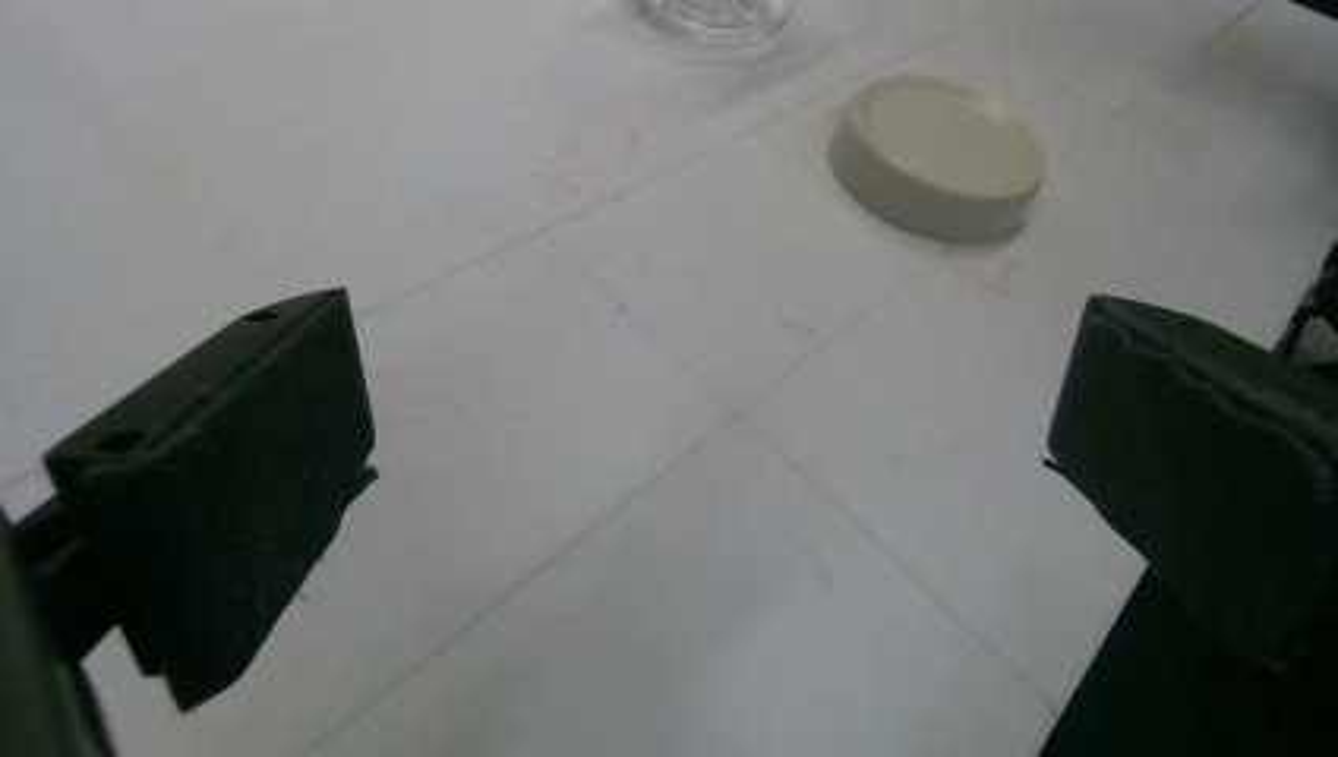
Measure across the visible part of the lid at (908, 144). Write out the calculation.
Actual span: about 8.1 cm
Endpoints: (842, 111), (1031, 206)
Span in the image = sqrt((1031 - 842)^2 + (206 - 111)^2) = 212 px
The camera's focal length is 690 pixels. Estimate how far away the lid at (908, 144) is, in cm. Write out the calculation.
Distance from the camera = focal length * actual span / span in the image = 690 * 8.1 / 212 = 26.4 cm
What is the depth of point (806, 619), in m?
0.167
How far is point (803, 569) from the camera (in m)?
0.175
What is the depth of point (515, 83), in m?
0.278
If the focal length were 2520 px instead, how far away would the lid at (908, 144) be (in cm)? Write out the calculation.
Distance from the camera = focal length * actual span / span in the image = 2520 * 8.1 / 212 = 96.3 cm
